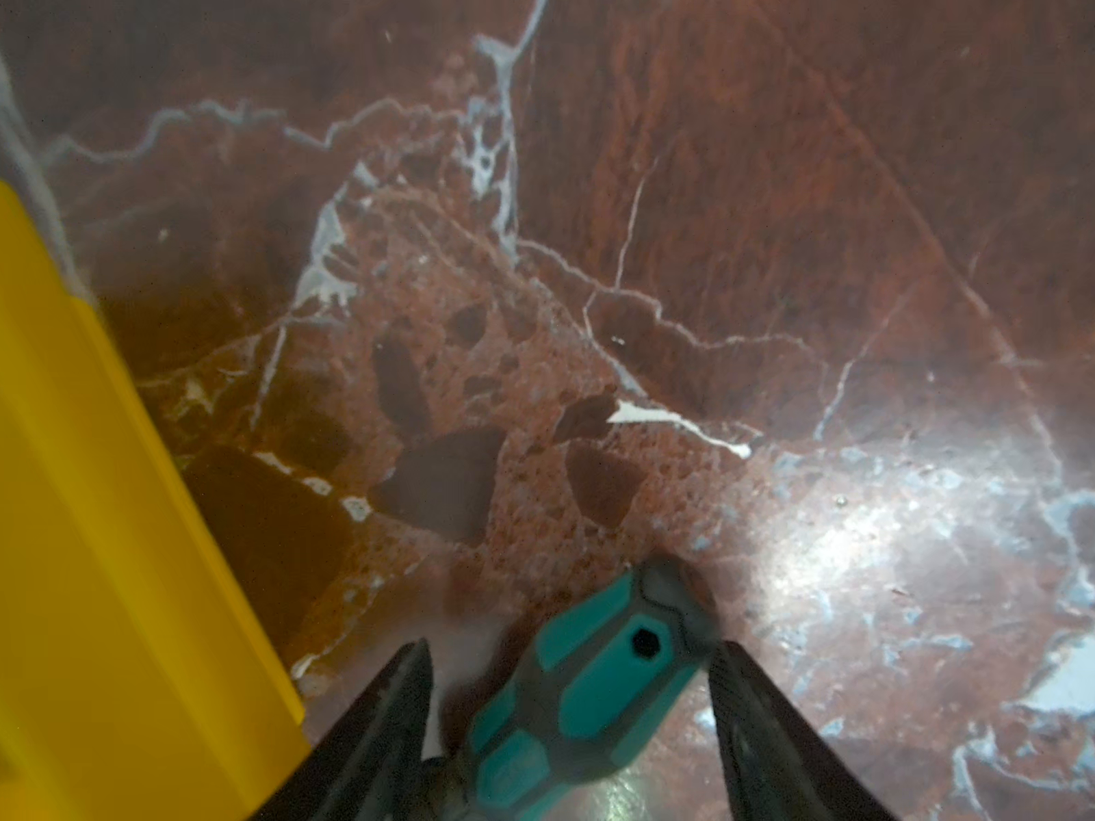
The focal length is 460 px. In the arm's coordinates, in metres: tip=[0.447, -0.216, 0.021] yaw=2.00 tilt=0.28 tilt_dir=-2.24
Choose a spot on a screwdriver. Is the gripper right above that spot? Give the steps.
Screwdriver: pixel (612, 659)
Spot straight below the gripper: (572, 667)
Gap right in the image ~ 0.008 m
Gap up in the image ~ 0.010 m
Image right, in the arm's axes = (cos(yaw), sin(yaw)) = (cos(2.00), sin(2.00)) = (-0.416, 0.909)
Image up, in the arm's axes = (-sin(yaw), cos(yaw)) = (-0.909, -0.416)
Move = gap right * image right + gap up * image up = 0.008 * (-0.416, 0.909) + 0.010 * (-0.909, -0.416) = (-0.012, 0.003) m
New position = tip + move = (0.447, -0.216) + (-0.012, 0.003) = (0.435, -0.213) m
Distance to move = sqrt((-0.012)**2 + 0.003**2) = 0.012 m
Lined up (within 0.02 m)? 0.012 < 0.02, so yes
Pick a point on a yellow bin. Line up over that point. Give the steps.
Yellow bin: pixel (105, 696)
Spot straight below the gripper: (572, 667)
Gap right in the image ~ -0.066 m
Gap up in the image ~ 0.016 m (as if seen from straight overhead; perspective puts the point's pixel below the landing spot)
Image right, in the arm's axes = (cos(yaw), sin(yaw)) = (cos(2.00), sin(2.00)) = (-0.416, 0.909)
Image up, in the arm's axes = (-sin(yaw), cos(yaw)) = (-0.909, -0.416)
Move = gap right * image right + gap up * image up = -0.066 * (-0.416, 0.909) + 0.016 * (-0.909, -0.416) = (0.013, -0.067) m
New position = tip + move = (0.447, -0.216) + (0.013, -0.067) = (0.460, -0.283) m
Distance to move = sqrt(0.013**2 + (-0.067)**2) = 0.068 m
Already lined up (within 0.02 m)? 0.068 >= 0.02, so no
